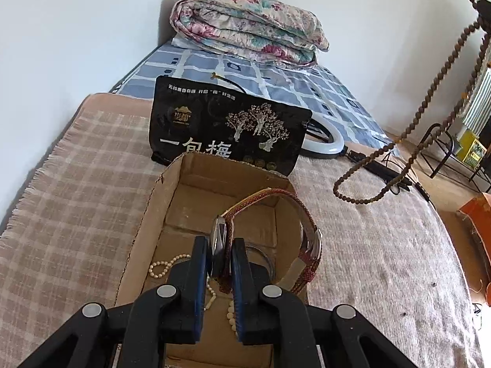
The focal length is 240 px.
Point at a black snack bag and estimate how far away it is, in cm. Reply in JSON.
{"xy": [193, 116], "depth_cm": 34.2}
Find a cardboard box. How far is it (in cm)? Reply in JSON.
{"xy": [200, 185], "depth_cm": 35.8}
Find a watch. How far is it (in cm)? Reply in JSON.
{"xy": [302, 269], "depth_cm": 12.1}
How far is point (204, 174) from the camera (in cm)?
34.8
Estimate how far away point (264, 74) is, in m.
0.899
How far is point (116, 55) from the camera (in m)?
0.566
